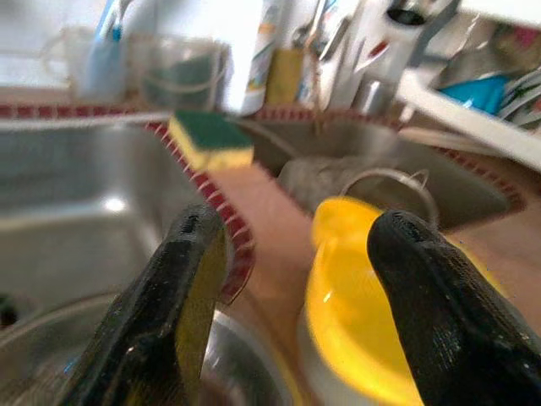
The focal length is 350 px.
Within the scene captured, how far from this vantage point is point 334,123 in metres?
0.660

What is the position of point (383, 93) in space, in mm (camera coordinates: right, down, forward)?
(228, -222, 692)

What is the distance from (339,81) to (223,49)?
0.848 ft

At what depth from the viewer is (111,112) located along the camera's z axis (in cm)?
43.6

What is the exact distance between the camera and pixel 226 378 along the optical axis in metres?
0.172

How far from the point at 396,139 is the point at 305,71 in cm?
23.3

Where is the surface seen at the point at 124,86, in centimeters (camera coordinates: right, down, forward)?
(-19.3, -15.1, 44.5)

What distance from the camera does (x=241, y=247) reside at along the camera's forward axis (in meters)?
0.285

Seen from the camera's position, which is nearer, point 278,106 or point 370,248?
point 370,248

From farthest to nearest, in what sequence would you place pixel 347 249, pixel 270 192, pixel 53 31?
pixel 53 31
pixel 270 192
pixel 347 249

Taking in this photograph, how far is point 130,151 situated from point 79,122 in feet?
0.220

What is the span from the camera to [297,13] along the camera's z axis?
0.577 meters

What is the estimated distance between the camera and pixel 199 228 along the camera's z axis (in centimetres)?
8.8

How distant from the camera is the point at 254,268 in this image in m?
0.261

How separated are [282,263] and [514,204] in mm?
439

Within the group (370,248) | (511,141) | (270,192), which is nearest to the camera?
(370,248)

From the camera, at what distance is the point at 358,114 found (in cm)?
70.5

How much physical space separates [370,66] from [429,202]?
300 mm

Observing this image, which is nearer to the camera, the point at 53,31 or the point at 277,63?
the point at 53,31

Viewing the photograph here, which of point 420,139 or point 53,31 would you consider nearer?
point 53,31

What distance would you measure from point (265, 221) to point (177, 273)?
0.807ft

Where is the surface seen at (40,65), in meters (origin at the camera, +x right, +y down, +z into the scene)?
(-0.294, -0.174, 0.432)

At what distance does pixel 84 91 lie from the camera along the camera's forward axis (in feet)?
1.392
